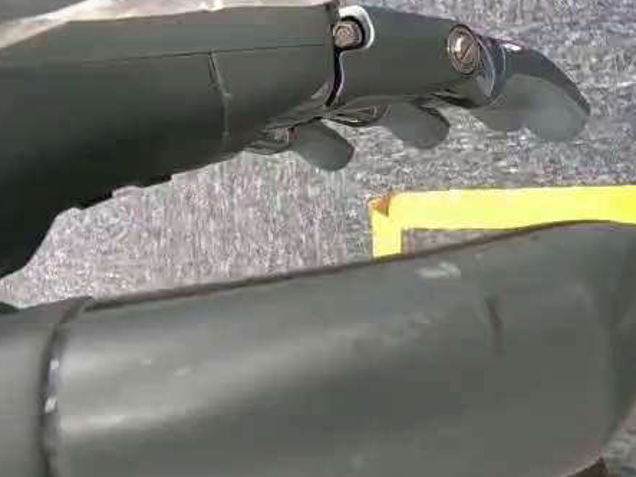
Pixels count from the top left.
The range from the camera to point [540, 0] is 628 millimeters.
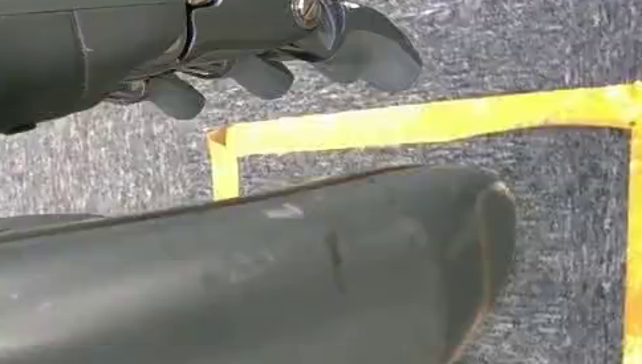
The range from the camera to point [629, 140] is 570 millimeters.
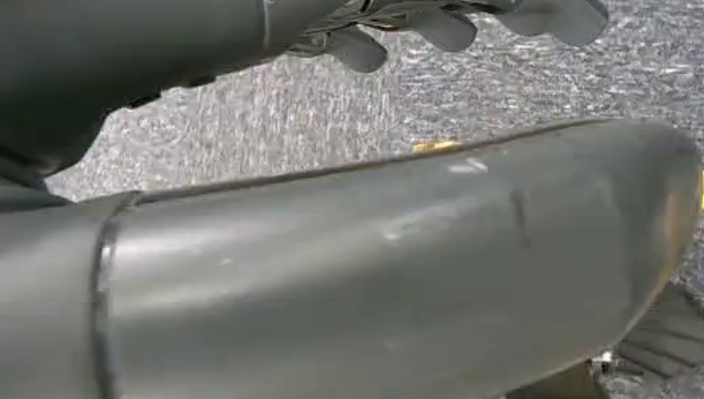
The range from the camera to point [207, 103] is 1029 millimeters.
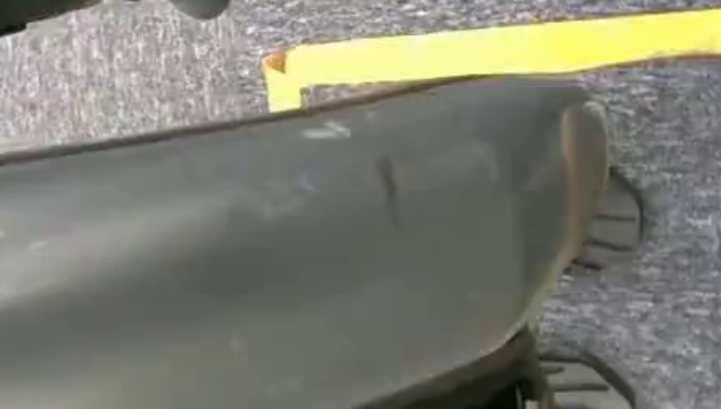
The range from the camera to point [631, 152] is 595 millimeters.
